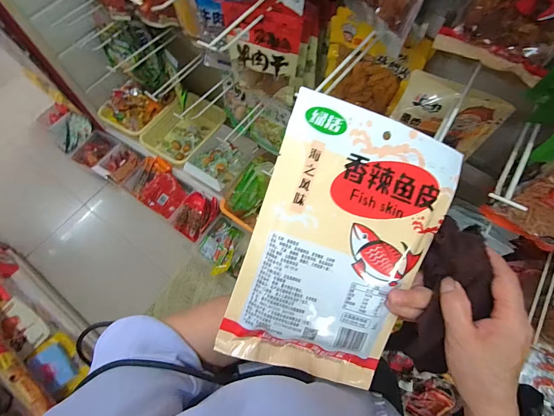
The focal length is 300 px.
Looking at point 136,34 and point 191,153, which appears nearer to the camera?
point 136,34

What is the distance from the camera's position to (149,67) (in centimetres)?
119.4

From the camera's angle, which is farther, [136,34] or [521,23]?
[136,34]

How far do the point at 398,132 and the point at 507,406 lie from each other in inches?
9.77

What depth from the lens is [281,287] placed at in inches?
10.63

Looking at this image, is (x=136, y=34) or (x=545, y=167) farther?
(x=136, y=34)

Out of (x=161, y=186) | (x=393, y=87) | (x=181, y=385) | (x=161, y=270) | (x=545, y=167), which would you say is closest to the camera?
(x=181, y=385)

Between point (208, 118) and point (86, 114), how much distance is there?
22.45 inches

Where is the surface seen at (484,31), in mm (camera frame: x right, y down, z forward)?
(305, -259, 444)

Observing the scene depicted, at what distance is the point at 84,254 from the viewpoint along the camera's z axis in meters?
1.57

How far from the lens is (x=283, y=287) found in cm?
27.0

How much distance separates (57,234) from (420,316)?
5.700 feet

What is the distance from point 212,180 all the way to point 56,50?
0.77 m

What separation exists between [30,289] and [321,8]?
4.903 ft

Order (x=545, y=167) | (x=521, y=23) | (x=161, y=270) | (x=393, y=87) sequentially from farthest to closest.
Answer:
(x=161, y=270)
(x=393, y=87)
(x=545, y=167)
(x=521, y=23)

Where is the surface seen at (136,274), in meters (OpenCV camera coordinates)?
(-0.779, 0.368, 1.676)

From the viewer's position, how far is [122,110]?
1404 millimetres

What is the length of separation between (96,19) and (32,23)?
0.22 metres

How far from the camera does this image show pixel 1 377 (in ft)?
2.58

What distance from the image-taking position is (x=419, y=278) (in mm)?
317

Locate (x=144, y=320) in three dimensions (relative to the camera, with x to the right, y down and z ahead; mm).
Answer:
(-133, 112, 303)

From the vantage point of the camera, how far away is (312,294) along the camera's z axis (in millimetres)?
276

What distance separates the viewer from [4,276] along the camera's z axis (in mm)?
1180
